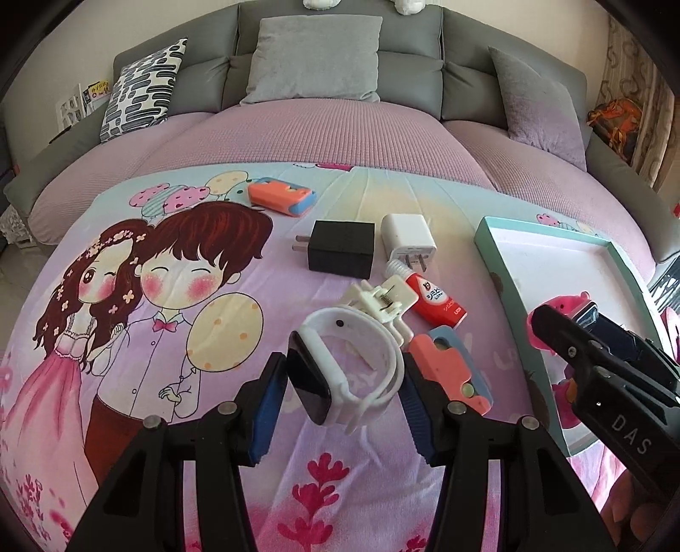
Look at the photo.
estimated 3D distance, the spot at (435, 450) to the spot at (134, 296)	25.7 cm
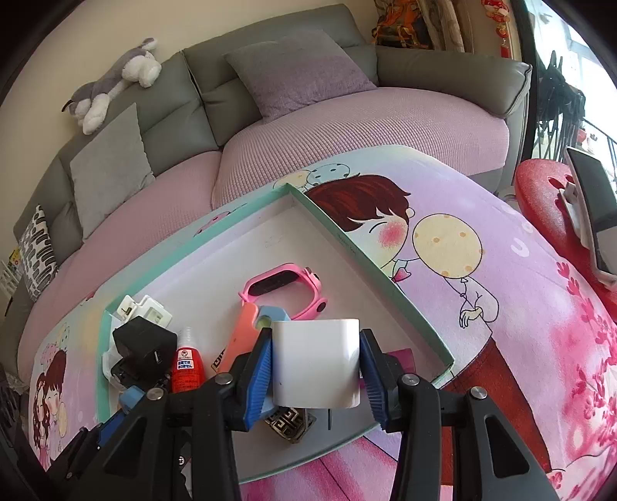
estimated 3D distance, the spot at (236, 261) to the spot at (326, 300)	11.3 cm
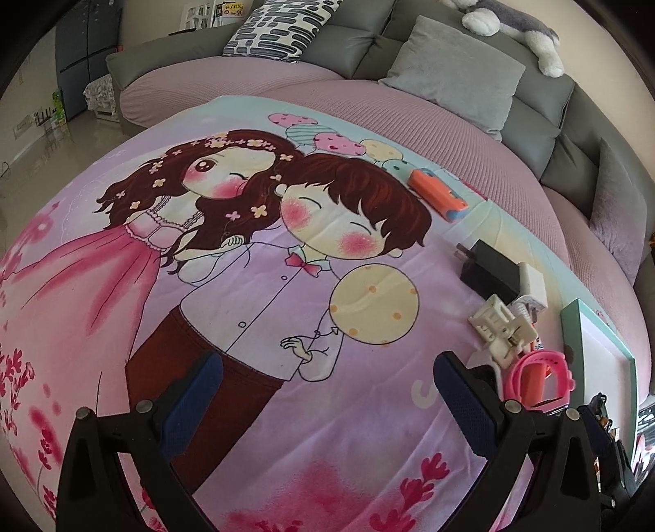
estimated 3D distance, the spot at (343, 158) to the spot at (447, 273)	16.1 cm
